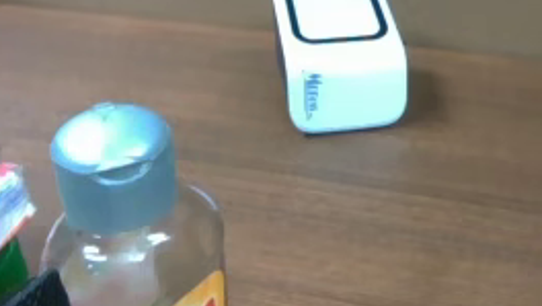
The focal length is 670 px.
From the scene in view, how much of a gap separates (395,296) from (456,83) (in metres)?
0.256

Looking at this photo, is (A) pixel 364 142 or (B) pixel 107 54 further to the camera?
(B) pixel 107 54

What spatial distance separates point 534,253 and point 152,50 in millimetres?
400

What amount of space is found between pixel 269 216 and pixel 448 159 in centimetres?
13.5

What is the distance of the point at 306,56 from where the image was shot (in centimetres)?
47.7

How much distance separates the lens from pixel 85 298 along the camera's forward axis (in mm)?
205

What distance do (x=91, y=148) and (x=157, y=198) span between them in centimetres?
2.2

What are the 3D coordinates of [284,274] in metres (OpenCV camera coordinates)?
(0.009, 0.065, 0.379)

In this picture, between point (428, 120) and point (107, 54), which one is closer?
point (428, 120)

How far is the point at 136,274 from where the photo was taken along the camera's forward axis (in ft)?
0.665

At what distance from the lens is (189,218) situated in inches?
8.28

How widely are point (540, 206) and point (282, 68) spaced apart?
21.8 cm

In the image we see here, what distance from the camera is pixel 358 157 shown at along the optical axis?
0.470 metres

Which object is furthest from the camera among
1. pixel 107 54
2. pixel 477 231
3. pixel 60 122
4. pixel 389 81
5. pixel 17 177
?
pixel 107 54

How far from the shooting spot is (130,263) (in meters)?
0.202

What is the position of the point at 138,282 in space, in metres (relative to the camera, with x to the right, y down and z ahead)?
(-0.036, 0.036, 0.204)

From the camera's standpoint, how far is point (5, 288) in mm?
278

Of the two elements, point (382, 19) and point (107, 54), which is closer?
point (382, 19)

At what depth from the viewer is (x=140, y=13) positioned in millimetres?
711

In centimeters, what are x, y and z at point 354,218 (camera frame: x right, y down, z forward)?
(5.2, 4.0, 41.6)

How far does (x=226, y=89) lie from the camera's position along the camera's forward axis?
0.568 meters

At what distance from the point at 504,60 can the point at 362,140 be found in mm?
193

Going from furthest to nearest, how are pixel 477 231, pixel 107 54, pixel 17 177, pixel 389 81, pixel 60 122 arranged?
pixel 107 54, pixel 60 122, pixel 389 81, pixel 477 231, pixel 17 177
